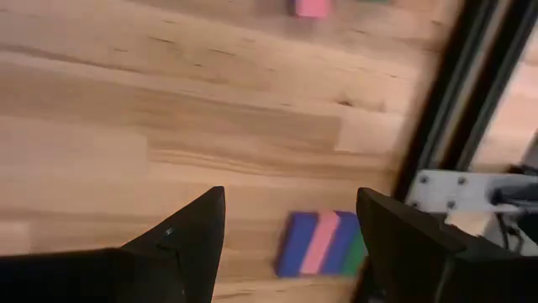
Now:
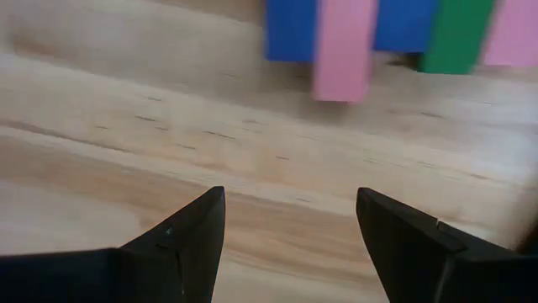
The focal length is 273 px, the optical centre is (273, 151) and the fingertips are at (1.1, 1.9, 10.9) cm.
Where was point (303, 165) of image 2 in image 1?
[285, 74]
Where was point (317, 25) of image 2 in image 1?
out of view
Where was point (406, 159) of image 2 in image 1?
[351, 66]
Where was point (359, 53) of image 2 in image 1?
out of view
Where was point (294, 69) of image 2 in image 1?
out of view
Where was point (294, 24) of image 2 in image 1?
out of view
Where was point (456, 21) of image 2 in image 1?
out of view
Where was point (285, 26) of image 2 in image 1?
out of view
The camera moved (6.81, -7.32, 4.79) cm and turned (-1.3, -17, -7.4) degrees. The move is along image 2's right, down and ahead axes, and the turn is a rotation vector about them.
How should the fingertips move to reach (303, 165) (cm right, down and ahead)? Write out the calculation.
In image 1: (285, 74)
Lens distortion: small
Without the rotation = (285, 74) rotated by (1.3, 17, 7.4) degrees = (381, 70)
Parallax in y = 70 - 165 = -95 px
Pixels from centre = 70 - 151 = -81 px
Depth = (focal length * move down - pixels from centre * move ahead) / parallax = (273 * (-7.32) - (-81) * 4.79) / (-95) = (-1998.36 - (-387.99)) / (-95) = -1610.37 / (-95) = 17.0 cm
Right of the camera = (x - centre x) * depth / focal length = (303 - 273) * 17.0 / 273 = 1.9 cm
Down from the camera = (y - centre y) * depth / focal length = (165 - 151) * 17.0 / 273 = 0.9 cm
From the fingertips = (right, down, depth) - fingertips = (1.9, 0.9, 17.0) - (1.1, 1.9, 10.9) = (0.8, -1.0, 6.1) cm
If I closed now, would that point be between the fingertips? no
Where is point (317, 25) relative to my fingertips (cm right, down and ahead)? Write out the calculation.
In image 1: out of view, so can't triangulate
Depth ≈ 12.7 cm
Right of the camera = (x - centre x) * depth / focal length = (317 - 273) * 12.7 / 273 = 2.0 cm
Down from the camera = (y - centre y) * depth / focal length = (25 - 151) * 12.7 / 273 = -5.9 cm
From the fingertips = (right, down, depth) - fingertips = (2.0, -5.9, 12.7) - (1.1, 1.9, 10.9) = (0.9, -7.8, 1.8) cm
If I closed now, would that point be between the fingertips? no
